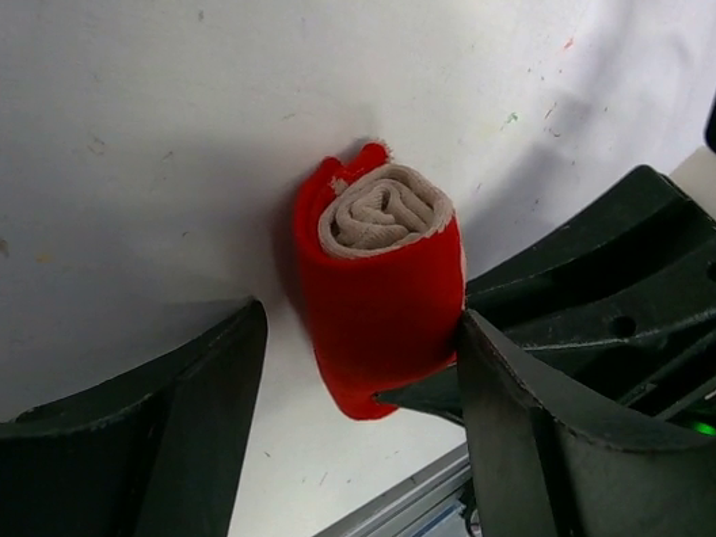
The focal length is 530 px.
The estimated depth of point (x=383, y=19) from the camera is 13.2 cm.
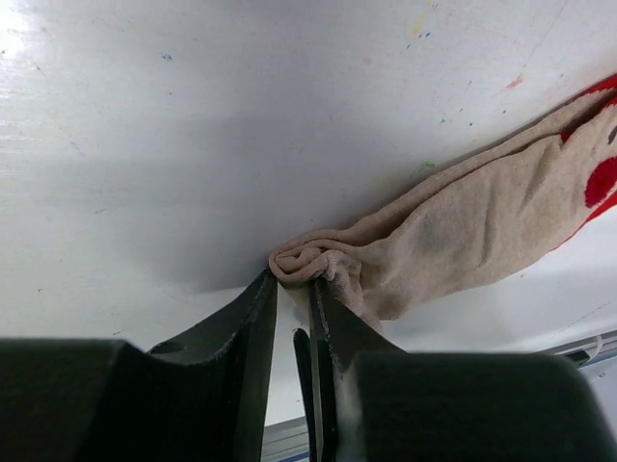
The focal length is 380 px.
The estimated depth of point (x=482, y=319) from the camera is 26.4 cm.
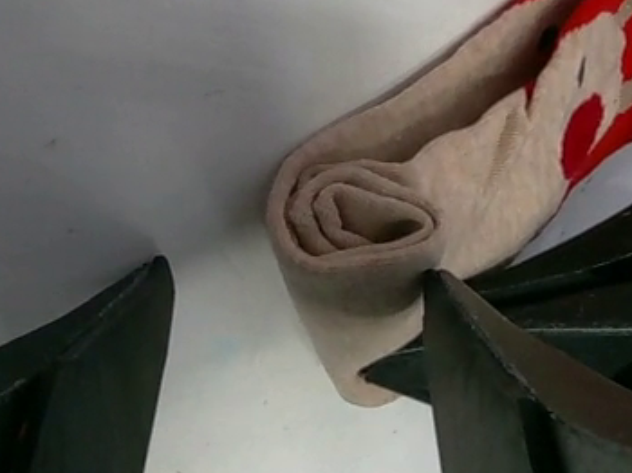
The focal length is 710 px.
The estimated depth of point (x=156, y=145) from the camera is 13.2 cm.
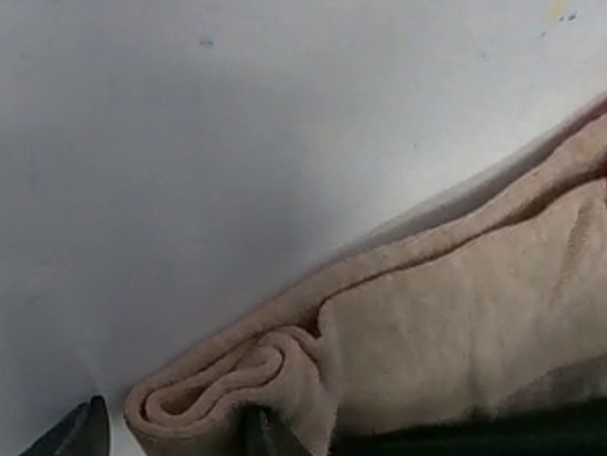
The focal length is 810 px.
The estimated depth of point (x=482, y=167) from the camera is 16.0 cm.
